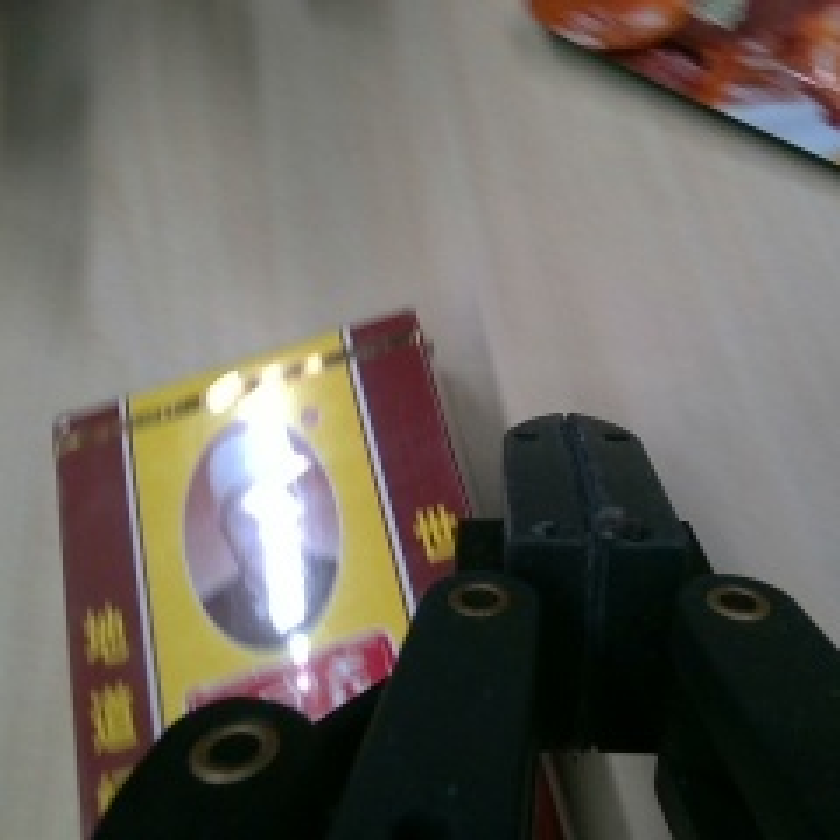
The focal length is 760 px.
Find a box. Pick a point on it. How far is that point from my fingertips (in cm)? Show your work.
Where the fingertips would meet: pixel (549, 464), depth ≈ 11.2 cm
Box: pixel (260, 484), depth ≈ 10.5 cm
Ahead = object depth - fingertip depth = 10.5 - 11.2 = -0.7 cm
Right of the fingertips ≈ -4.0 cm
Down from the fingertips ≈ 0.2 cm
Straight-line distance = √(ahead² + right² + down²) = √((-0.7)² + (-4.0)² + 0.2²) = 4.1 cm
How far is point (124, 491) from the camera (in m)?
0.107
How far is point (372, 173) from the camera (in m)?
0.152
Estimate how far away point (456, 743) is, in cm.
5.2
